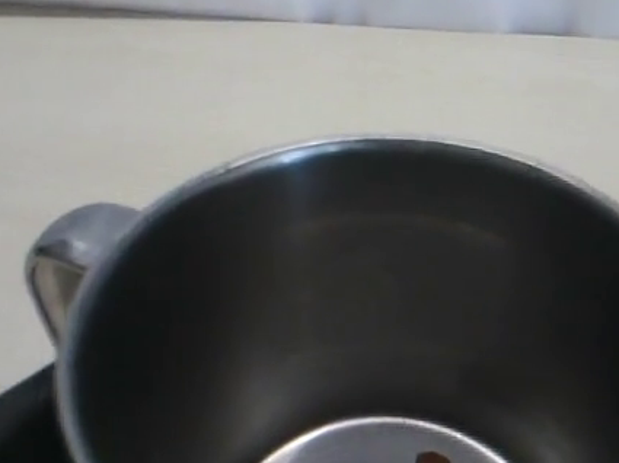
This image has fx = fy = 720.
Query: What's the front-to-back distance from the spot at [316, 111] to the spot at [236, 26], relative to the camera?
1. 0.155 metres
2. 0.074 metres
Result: 2
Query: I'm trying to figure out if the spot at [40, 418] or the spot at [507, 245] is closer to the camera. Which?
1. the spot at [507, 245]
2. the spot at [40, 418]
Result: 2
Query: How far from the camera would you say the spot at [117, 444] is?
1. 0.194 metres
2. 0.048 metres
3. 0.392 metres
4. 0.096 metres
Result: 4
